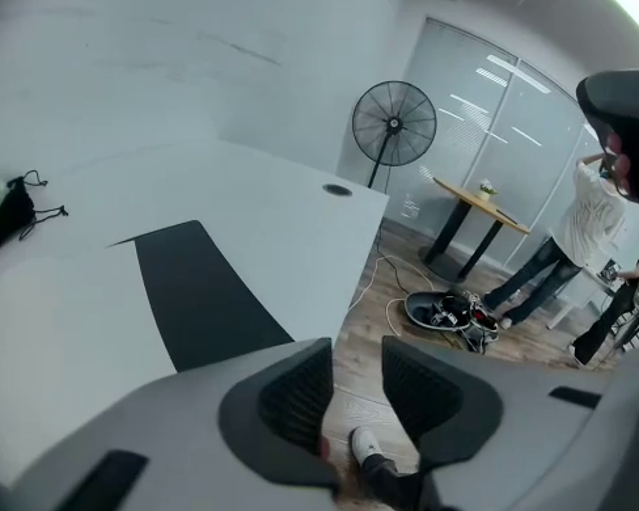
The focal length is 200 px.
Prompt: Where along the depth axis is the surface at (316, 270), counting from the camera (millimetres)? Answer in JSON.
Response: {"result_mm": 211}

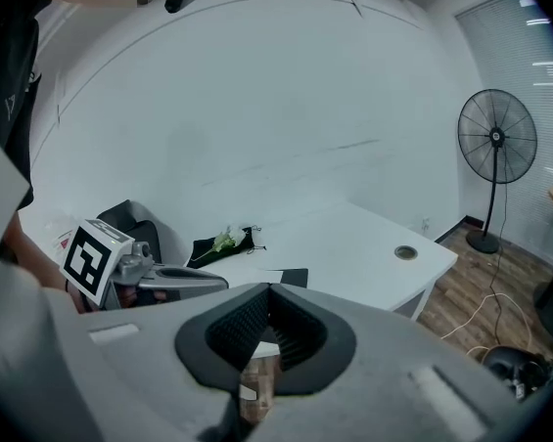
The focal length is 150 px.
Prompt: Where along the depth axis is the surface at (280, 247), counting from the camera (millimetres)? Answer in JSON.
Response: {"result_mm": 562}

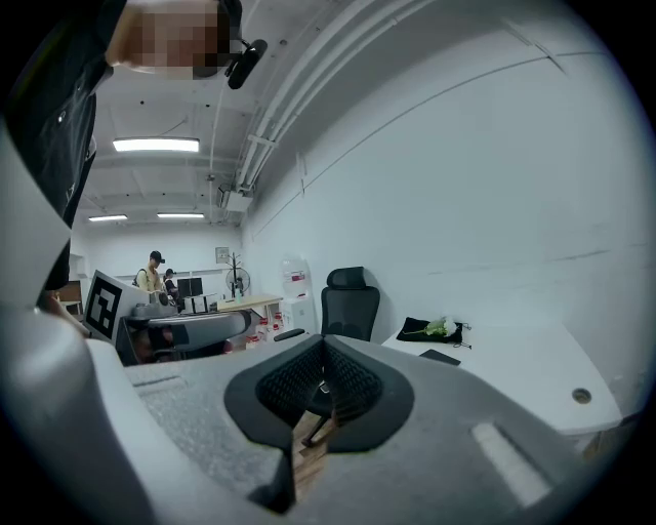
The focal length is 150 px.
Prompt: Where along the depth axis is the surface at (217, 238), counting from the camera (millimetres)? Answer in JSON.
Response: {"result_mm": 4527}

